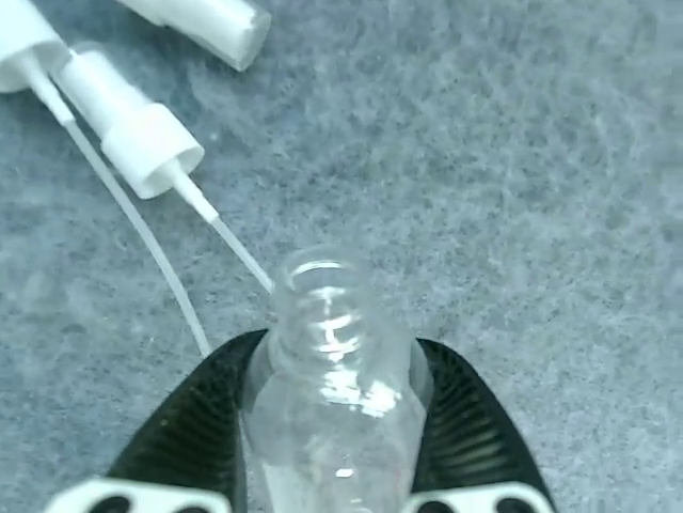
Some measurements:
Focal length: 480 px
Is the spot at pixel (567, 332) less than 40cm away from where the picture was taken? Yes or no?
Yes.
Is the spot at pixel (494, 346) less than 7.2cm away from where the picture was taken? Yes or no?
No.
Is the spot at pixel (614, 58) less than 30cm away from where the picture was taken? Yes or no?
Yes.
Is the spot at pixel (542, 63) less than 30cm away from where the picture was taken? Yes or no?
Yes.
